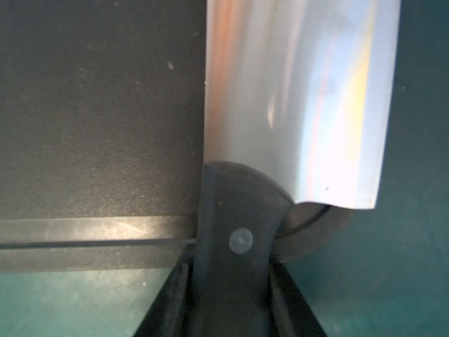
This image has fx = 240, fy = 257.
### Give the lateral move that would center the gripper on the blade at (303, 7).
Right: 0.9 inches

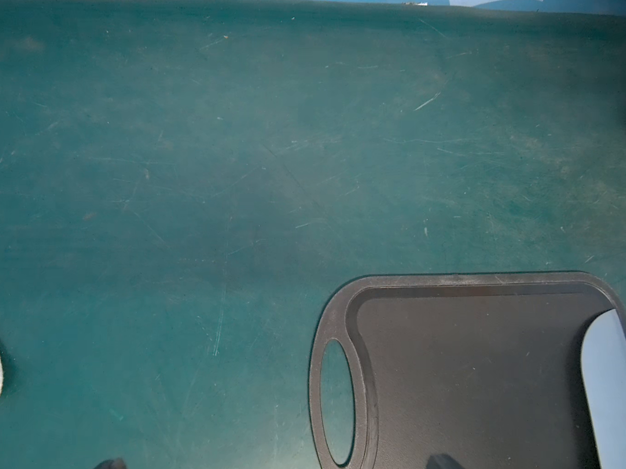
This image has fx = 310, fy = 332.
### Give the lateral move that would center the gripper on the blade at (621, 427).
Right: 12.2 inches

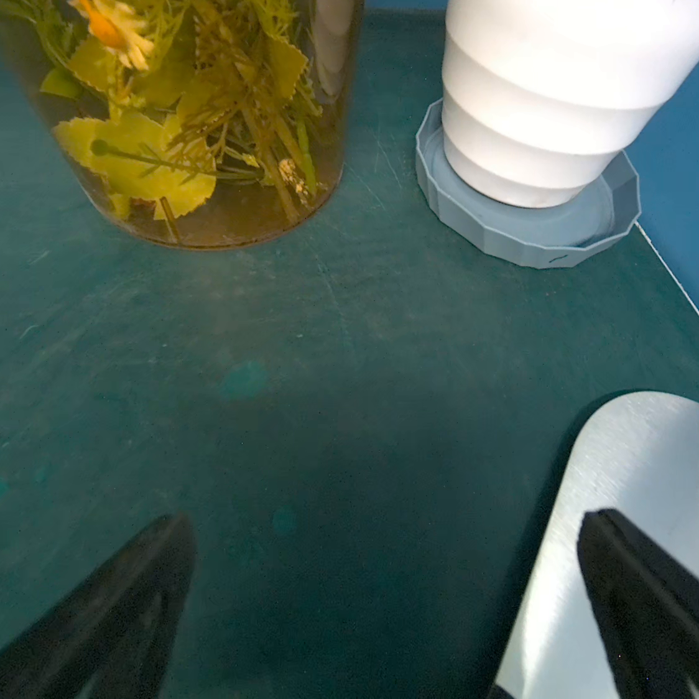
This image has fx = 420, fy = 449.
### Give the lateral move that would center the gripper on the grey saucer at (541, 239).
Right: 3.6 inches

